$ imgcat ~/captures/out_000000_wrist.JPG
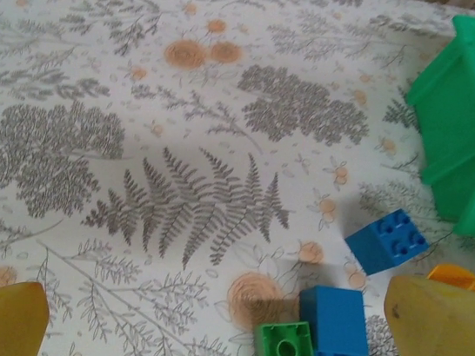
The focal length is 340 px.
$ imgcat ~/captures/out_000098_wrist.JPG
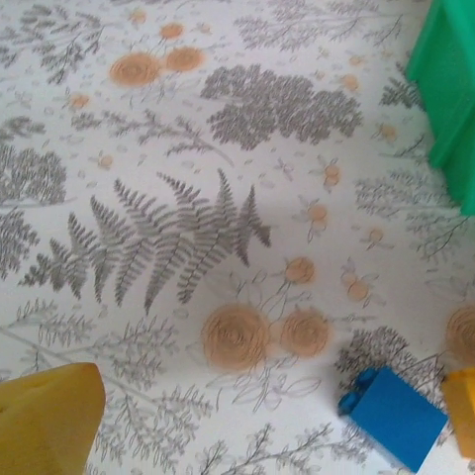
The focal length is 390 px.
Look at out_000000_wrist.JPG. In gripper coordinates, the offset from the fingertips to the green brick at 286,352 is 4.7cm right, 12.4cm down and 7.2cm forward.
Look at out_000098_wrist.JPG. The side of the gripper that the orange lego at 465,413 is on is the right.
